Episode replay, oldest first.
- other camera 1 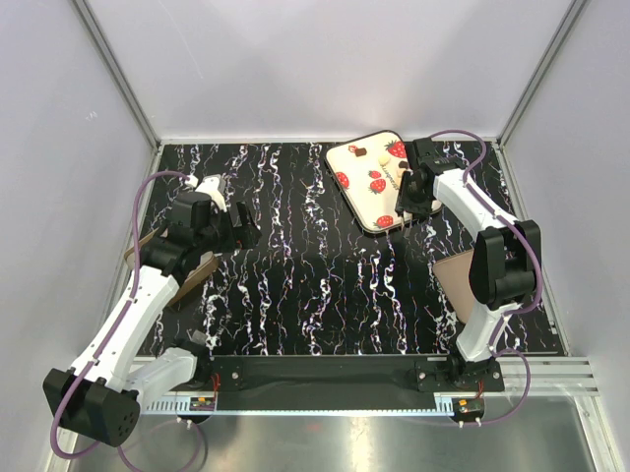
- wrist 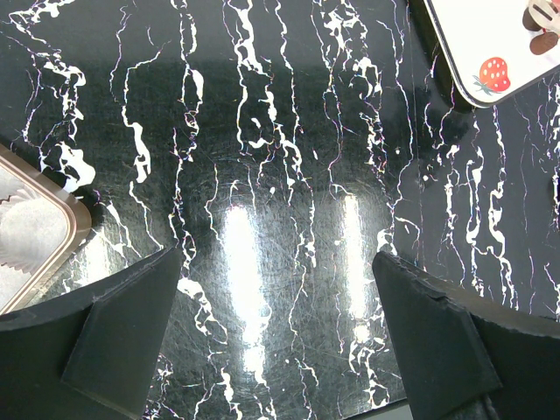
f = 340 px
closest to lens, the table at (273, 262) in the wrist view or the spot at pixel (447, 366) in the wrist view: the spot at pixel (447, 366) in the wrist view
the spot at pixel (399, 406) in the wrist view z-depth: 39.7 cm
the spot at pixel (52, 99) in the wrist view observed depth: 27.9 cm
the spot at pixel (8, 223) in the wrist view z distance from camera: 26.7 cm
